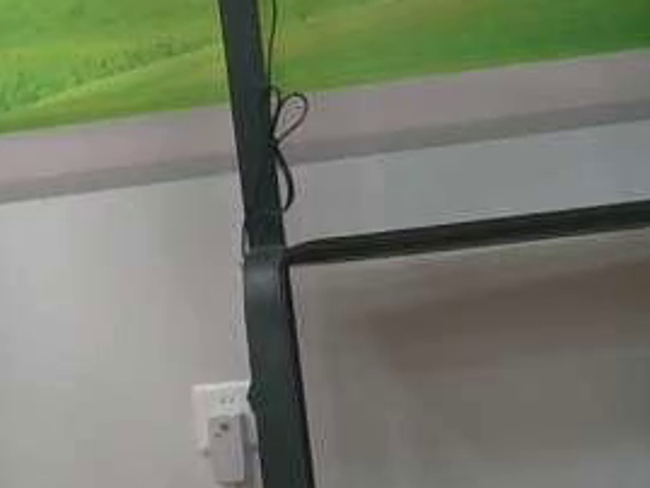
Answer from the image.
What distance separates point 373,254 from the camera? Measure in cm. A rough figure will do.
89 centimetres
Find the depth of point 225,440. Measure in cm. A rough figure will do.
115 centimetres
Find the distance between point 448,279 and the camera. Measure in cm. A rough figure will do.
118 centimetres
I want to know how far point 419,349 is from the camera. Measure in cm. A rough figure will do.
118 centimetres
